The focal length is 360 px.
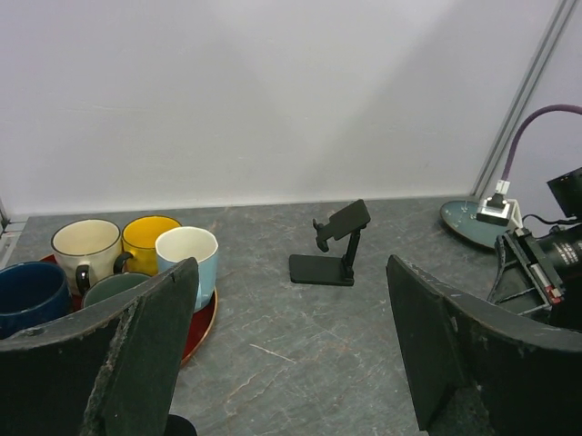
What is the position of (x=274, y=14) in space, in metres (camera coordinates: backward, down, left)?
(-0.647, -0.375, 0.040)

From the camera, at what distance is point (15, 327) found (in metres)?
0.400

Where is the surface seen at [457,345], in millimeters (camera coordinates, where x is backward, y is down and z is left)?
(-84, 30, -39)

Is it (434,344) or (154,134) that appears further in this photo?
(154,134)

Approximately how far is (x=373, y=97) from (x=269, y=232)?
15.10 inches

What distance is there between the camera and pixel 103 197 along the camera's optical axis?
731 millimetres

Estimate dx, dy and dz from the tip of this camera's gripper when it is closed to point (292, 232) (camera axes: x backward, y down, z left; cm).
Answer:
(-59.9, 0.7, 0.6)

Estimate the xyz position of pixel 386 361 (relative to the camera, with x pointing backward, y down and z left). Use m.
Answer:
(-0.509, 0.204, -0.129)

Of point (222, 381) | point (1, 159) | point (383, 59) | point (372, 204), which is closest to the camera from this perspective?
point (222, 381)

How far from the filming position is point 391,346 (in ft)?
1.753

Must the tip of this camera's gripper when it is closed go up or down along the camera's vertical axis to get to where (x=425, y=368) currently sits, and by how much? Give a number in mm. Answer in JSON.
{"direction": "down", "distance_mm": 26}

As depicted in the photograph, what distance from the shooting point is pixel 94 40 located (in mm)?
583

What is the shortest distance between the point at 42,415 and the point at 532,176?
109.4cm

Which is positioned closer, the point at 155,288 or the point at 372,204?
the point at 155,288

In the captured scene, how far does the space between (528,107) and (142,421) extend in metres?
1.105

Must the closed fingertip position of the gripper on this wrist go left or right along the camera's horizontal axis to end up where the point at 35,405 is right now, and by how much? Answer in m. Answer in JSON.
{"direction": "left", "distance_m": 0.042}

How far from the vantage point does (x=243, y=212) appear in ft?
2.582

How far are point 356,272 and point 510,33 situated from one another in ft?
2.209

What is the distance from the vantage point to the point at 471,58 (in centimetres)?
82.5

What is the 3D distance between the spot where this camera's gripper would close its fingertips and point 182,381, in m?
0.373

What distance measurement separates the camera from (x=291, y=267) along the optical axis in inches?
25.27

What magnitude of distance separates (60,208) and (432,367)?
80.5 centimetres

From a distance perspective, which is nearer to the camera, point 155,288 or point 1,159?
point 155,288

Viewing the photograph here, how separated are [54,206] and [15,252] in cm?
14.7

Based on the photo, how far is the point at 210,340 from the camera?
1.636 ft

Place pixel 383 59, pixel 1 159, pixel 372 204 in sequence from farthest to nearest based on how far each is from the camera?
pixel 372 204 > pixel 383 59 > pixel 1 159

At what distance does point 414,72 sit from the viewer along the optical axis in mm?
798
